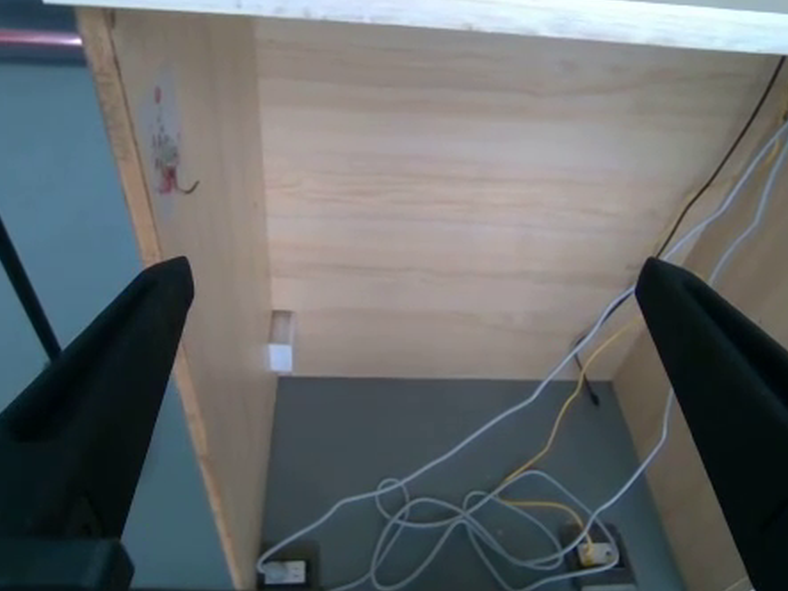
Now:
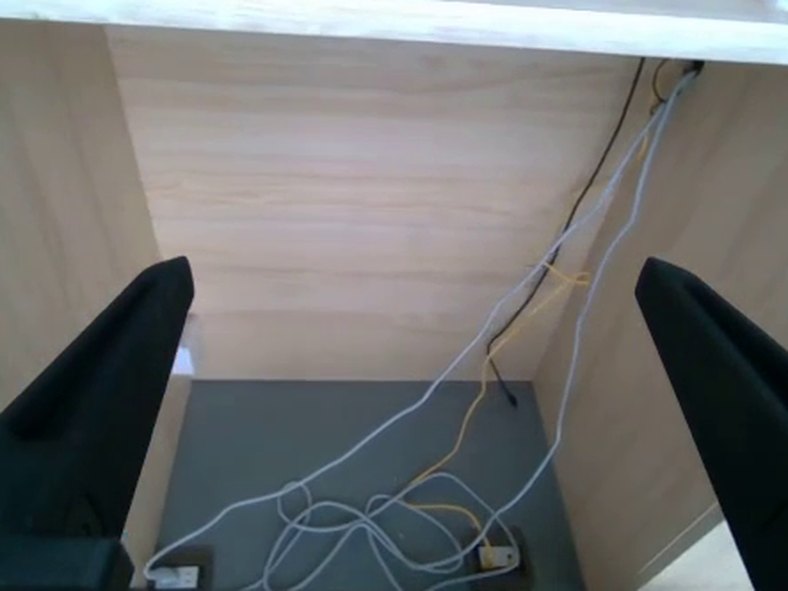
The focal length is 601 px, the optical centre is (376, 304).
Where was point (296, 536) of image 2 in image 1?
[398, 532]
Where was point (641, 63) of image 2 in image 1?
[778, 66]
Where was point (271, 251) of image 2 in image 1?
[379, 251]
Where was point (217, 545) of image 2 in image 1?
[320, 540]
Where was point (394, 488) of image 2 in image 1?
[489, 485]
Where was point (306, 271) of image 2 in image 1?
[410, 270]
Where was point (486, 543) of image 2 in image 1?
[588, 541]
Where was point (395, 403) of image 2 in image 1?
[487, 402]
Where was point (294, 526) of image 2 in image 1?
[395, 521]
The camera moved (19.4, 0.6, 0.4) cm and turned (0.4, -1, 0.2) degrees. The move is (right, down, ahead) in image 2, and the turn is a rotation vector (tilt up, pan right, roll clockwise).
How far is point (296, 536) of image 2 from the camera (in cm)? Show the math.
Same point in image 1: (398, 532)
Lens distortion: small
With the camera's turn undone = (398, 532) rotated by (-0.4, 1, -0.2) degrees = (409, 537)
Disparity in x = 409 - 296 = 113 px
Pixels from centre = 409 - 376 = 33 px
Depth = (focal length × move right - pixels from centre × move ahead) / disparity = (601 × 19.4 - 33 × 0.4) / 113 = (11659.4 - 13.2) / 113 = 11646.2 / 113 = 103.1 cm
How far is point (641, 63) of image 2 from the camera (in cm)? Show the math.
Same point in image 1: (778, 66)
Lens distortion: small
With the camera's turn undone = (778, 66) rotated by (-0.4, 1, -0.2) degrees = (791, 67)
Disparity in x = 791 - 641 = 150 px
Pixels from centre = 791 - 376 = 415 px
Depth = (focal length × move right - pixels from centre × move ahead) / disparity = (601 × 19.4 - 415 × 0.4) / 150 = (11659.4 - 166) / 150 = 11493.4 / 150 = 76.6 cm
